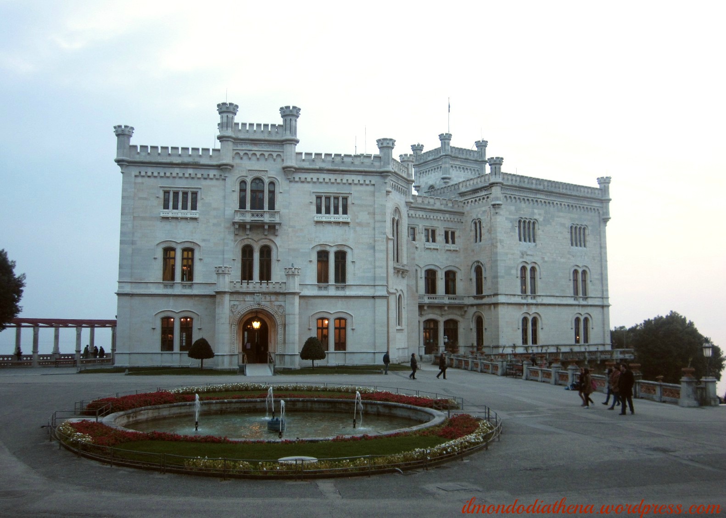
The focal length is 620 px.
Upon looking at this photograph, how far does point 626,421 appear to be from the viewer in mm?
21703

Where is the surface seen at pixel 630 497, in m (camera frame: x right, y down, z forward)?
(5.31, 4.73, 12.38)

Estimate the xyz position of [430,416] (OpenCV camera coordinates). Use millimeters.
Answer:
(2371, 5559, 22016)

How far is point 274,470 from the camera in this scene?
1380cm

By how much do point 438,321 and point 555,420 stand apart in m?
35.5

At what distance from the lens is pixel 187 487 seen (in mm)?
13172

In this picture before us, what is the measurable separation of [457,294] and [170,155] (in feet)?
93.6

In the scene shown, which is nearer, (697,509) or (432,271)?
(697,509)

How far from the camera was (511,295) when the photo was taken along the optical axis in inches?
2201

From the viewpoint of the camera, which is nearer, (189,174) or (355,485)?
(355,485)

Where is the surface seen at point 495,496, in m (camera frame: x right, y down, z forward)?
(2.67, 4.76, 12.55)

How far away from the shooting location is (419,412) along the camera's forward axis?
22.9m

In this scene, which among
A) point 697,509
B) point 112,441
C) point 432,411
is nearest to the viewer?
point 697,509

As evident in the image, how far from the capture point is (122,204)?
43906 millimetres

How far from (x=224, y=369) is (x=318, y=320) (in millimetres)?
7929

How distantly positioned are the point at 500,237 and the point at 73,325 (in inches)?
1458

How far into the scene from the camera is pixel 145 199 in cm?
4431

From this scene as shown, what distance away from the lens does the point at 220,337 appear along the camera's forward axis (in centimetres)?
4134

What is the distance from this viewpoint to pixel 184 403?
78.8 feet

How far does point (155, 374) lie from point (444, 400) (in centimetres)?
2166

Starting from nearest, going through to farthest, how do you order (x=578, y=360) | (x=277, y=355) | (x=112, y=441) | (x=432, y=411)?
(x=112, y=441)
(x=432, y=411)
(x=277, y=355)
(x=578, y=360)

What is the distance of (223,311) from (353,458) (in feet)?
92.9
